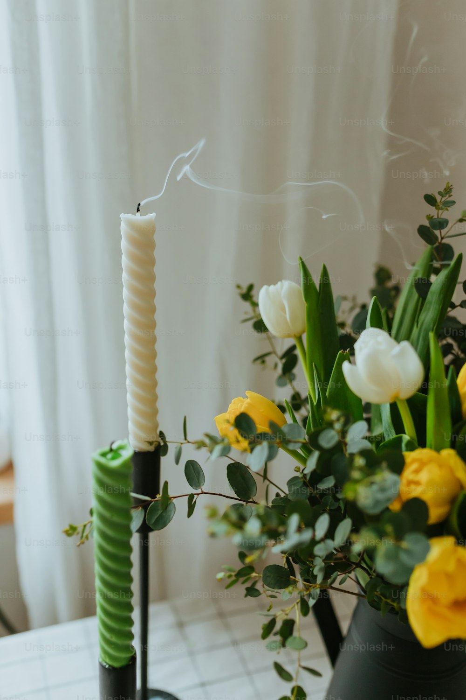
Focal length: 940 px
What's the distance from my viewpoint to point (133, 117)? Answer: approximately 1004 mm
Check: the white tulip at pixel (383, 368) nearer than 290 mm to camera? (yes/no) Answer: no
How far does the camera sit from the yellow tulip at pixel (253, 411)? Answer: approximately 736 mm
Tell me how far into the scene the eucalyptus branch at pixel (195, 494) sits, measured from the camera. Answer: approximately 753 mm
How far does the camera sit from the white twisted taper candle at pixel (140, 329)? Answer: approximately 739 mm
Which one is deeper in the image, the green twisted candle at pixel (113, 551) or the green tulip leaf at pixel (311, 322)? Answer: the green tulip leaf
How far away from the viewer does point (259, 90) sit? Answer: approximately 1031 mm
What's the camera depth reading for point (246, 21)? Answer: approximately 997 mm
